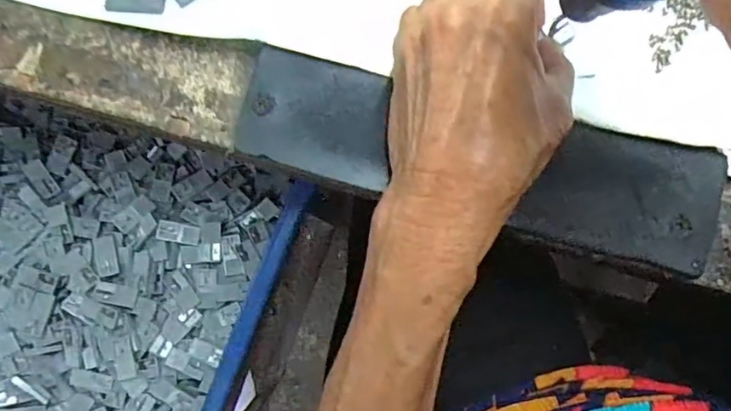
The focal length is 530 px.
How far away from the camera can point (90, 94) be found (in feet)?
0.81

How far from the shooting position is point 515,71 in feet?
0.60

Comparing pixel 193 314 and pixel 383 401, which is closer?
pixel 383 401

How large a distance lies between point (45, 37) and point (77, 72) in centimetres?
2.3

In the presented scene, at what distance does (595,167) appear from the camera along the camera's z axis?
23.4 centimetres

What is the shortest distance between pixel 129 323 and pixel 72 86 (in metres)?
0.18

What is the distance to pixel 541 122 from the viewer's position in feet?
0.63

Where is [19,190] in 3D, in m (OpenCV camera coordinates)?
(-0.246, -0.011, 0.381)

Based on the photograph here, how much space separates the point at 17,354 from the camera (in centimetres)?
36.4

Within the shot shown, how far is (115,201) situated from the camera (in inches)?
14.91

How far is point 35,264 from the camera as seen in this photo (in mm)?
372

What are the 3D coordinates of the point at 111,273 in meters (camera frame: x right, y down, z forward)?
(-0.174, 0.047, 0.368)

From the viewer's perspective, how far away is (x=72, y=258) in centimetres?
36.6

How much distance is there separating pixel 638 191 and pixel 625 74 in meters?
0.06

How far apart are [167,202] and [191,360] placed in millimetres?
112

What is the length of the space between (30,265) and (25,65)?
0.18 meters

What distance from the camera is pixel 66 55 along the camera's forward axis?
0.823ft

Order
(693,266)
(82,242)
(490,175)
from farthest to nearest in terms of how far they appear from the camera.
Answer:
(82,242) > (693,266) > (490,175)

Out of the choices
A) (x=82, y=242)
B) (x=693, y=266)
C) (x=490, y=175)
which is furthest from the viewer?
(x=82, y=242)

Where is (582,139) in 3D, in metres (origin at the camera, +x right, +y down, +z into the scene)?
(0.096, -0.030, 0.234)

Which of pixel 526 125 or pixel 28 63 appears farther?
pixel 28 63

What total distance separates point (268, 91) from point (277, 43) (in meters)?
0.02

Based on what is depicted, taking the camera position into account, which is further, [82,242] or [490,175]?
[82,242]
